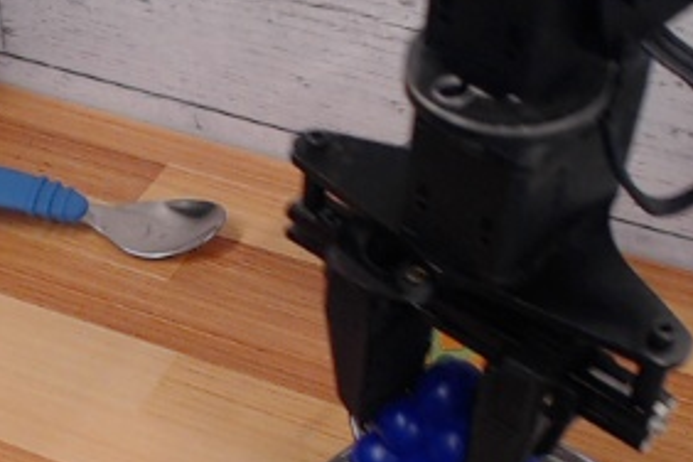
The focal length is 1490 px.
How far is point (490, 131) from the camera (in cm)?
28.1
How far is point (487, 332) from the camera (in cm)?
33.4
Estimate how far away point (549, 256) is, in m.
0.321
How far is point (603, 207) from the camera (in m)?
0.331
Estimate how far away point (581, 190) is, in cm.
31.7
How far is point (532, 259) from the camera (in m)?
0.316
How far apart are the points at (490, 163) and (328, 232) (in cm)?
6.6
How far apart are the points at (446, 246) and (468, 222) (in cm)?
1.1
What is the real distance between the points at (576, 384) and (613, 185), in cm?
4.5
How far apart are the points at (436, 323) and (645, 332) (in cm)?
5.4
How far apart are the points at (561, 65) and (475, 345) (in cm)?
8.0
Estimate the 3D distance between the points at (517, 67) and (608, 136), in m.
0.046
